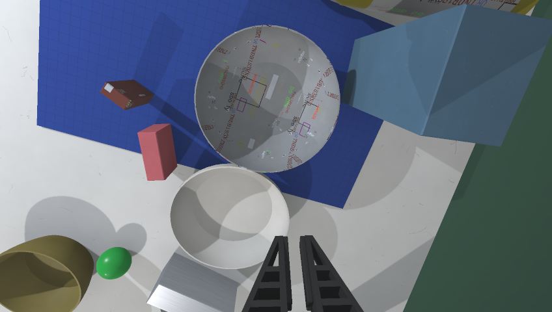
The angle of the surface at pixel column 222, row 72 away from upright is 46 deg.
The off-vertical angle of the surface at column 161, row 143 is 1 deg.
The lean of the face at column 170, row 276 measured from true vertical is 0 deg.
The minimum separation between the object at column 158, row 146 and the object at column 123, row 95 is 24 mm.
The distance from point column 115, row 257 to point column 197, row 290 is 112 mm.
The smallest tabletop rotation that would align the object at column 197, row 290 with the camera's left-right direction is 34 deg.
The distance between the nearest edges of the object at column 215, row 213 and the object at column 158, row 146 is 17 mm.
